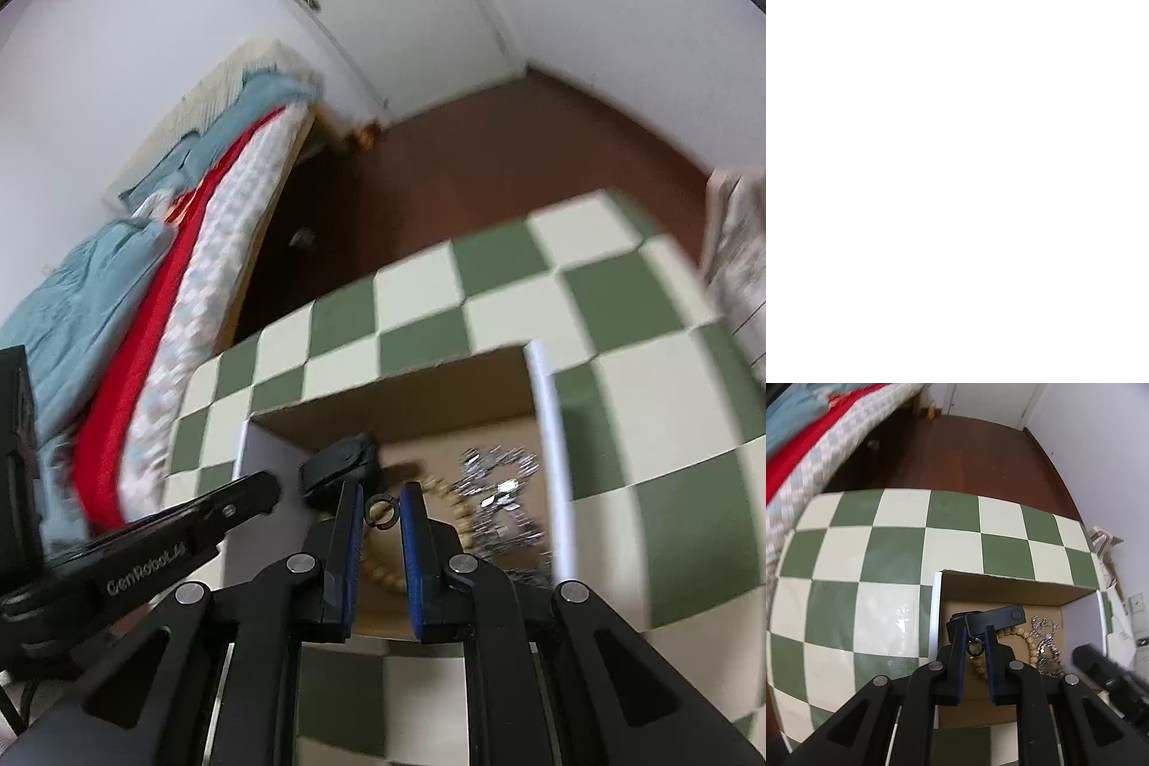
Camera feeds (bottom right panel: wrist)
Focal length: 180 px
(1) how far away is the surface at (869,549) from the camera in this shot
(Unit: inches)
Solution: 8.4 in
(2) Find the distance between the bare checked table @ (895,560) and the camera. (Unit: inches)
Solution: 8.4 in
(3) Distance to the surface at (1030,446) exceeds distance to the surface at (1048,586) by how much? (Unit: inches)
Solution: 48.3 in
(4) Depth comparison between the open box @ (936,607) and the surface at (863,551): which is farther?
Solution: the surface at (863,551)
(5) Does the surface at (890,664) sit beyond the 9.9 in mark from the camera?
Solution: nope
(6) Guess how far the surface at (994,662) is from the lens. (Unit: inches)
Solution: 3.1 in
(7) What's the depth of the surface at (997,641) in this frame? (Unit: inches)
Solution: 3.8 in
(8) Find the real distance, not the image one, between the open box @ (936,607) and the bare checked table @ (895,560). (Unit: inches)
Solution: 4.4 in
